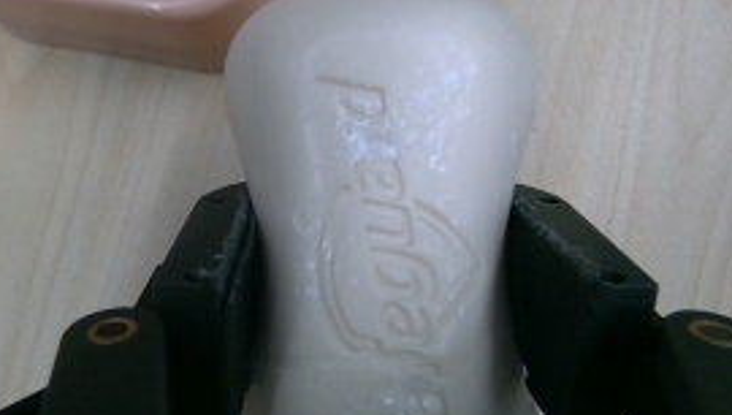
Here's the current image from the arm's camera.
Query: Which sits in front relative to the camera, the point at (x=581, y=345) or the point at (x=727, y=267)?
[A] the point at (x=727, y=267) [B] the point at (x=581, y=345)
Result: B
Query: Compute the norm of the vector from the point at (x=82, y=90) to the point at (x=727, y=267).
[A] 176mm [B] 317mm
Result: A
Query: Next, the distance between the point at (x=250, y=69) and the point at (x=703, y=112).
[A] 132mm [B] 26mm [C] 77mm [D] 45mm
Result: A
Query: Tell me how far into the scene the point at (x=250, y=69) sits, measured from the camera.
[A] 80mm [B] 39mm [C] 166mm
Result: A
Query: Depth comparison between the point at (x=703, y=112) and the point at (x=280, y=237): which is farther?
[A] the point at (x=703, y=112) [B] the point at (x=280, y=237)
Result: A
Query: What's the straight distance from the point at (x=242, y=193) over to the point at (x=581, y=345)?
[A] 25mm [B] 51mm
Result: B
